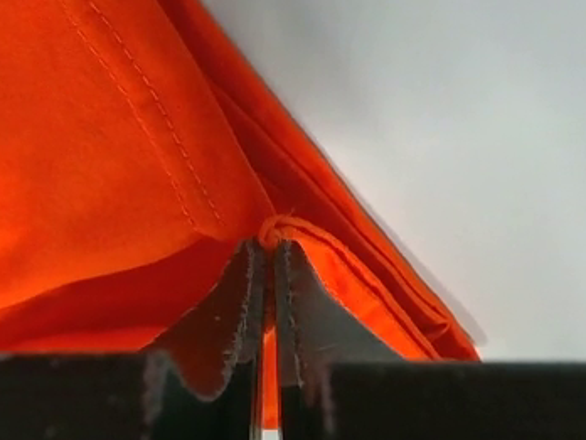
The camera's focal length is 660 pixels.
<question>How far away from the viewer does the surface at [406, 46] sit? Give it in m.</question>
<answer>0.176 meters</answer>
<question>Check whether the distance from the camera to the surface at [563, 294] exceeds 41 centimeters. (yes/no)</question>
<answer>No</answer>
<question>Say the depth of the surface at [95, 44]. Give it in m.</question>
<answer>0.168 meters</answer>
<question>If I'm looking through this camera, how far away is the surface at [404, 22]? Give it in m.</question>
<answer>0.171 meters</answer>
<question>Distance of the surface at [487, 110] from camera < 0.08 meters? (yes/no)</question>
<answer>No</answer>
